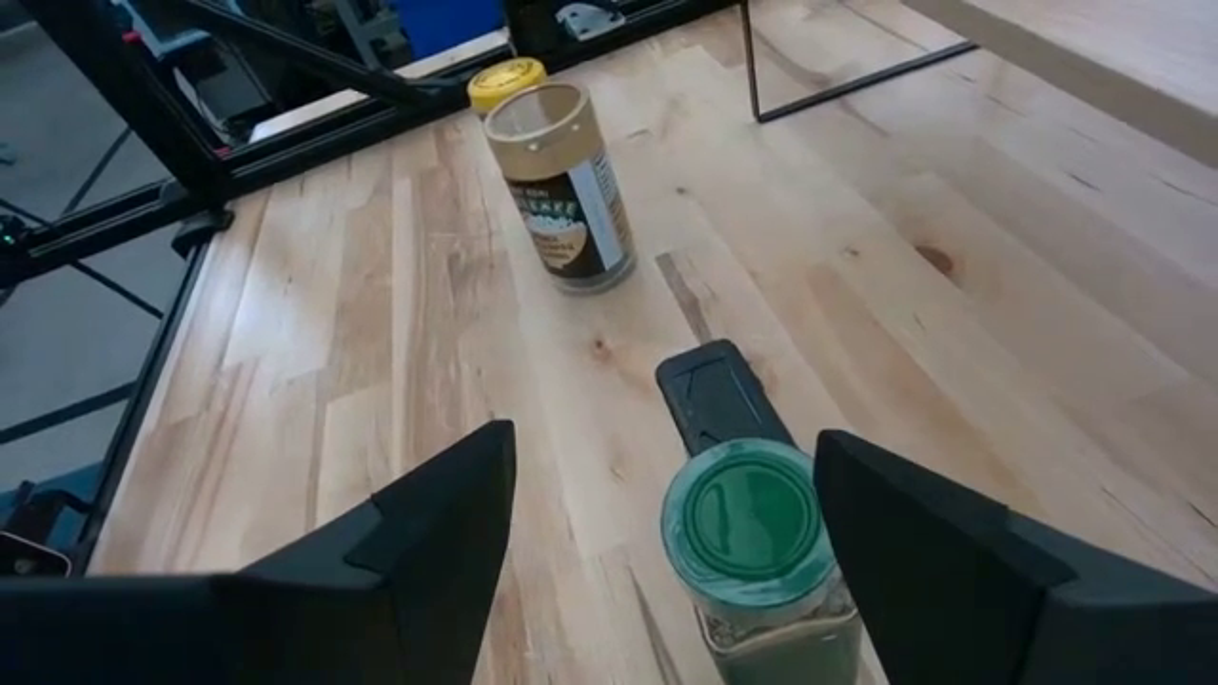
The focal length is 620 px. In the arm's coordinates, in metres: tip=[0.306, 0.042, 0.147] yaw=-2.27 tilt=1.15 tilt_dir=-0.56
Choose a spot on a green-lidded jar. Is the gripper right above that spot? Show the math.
Green-lidded jar: at (748, 533)
Spot straight below the gripper: (721, 570)
Error right in the image: about 0.008 m
Error up in the image: about 0.008 m
Image right, in the arm's axes = (cos(yaw), sin(yaw)) = (cos(-2.27), sin(-2.27)) = (-0.644, -0.765)
Image up, in the arm's axes = (-sin(yaw), cos(yaw)) = (0.765, -0.644)
Move = error right * image right + error up * image up = 0.008 * (-0.644, -0.765) + 0.008 * (0.765, -0.644) = (0.001, -0.011) m
Goal = tip + move = (0.306, 0.042) + (0.001, -0.011) = (0.307, 0.031) m
Length of the move = sqrt(0.001^2 + (-0.011)^2) = 0.011 m
Lined up (within 0.02 m)? 0.011 < 0.02, so yes
